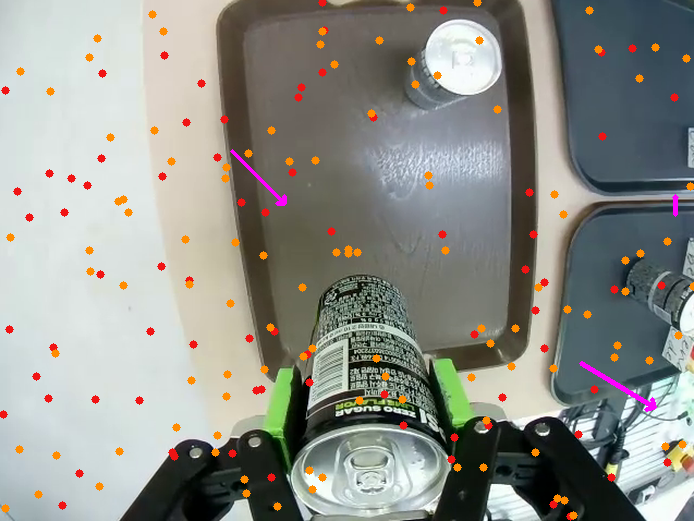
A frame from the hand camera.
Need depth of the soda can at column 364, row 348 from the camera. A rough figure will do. It's about 147 mm away.
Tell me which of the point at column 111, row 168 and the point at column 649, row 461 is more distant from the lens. The point at column 649, row 461, I'd say.
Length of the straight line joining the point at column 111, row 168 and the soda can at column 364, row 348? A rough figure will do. The distance is about 487 mm.
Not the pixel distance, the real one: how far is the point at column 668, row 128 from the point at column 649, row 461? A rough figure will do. My estimate is 870 mm.
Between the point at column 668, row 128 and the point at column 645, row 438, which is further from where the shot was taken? The point at column 645, row 438 is the more distant one.
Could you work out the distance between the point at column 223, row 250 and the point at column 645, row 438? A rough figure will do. Just about 993 mm.
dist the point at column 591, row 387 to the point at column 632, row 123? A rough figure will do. Close to 345 mm.
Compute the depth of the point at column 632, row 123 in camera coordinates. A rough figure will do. Depth: 349 mm.
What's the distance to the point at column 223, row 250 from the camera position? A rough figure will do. Roughly 391 mm.
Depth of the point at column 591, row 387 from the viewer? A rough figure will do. I'd estimate 449 mm.
